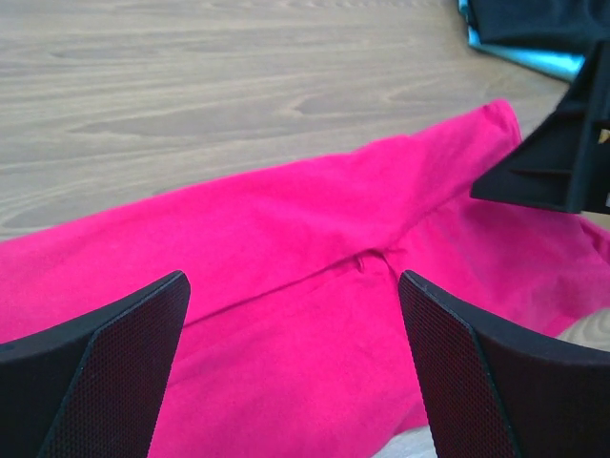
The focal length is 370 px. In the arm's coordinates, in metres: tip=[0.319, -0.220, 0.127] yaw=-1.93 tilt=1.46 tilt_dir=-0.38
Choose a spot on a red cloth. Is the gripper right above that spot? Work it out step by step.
Red cloth: pixel (293, 366)
Going straight down, the gripper lands at: (262, 352)
Error right in the image: about 0.020 m
Error up in the image: about -0.008 m
Image right, in the arm's axes = (cos(yaw), sin(yaw)) = (cos(-1.93), sin(-1.93)) = (-0.352, -0.936)
Image up, in the arm's axes = (-sin(yaw), cos(yaw)) = (0.936, -0.352)
Move = error right * image right + error up * image up = 0.020 * (-0.352, -0.936) + (-0.008) * (0.936, -0.352) = (-0.015, -0.016) m
Goal = tip + move = (0.319, -0.220) + (-0.015, -0.016) = (0.304, -0.236) m
Distance to move = sqrt((-0.015)^2 + (-0.016)^2) = 0.022 m
Lined up (within 0.02 m)? 0.022 >= 0.02, so no
